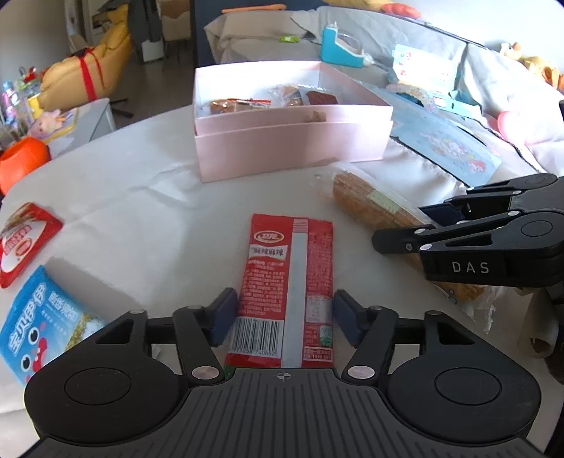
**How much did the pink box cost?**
The photo doesn't show a price, so I can't tell what the pink box cost.

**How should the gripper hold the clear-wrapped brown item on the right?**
Gently, without squeezing hard

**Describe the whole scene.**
Black gripper fingers reach over a white table with several packets on it, including a red one in the middle and a brown item in clear wrapping on the right. An open pink box with things inside stands behind them. More colourful items and a yellow seat with a red ribbon are in the background.

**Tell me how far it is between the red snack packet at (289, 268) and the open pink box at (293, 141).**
About 123 mm, straight-line.

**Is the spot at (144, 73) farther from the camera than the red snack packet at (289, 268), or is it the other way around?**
The spot at (144, 73) is further.

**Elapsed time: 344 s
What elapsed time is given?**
344 s

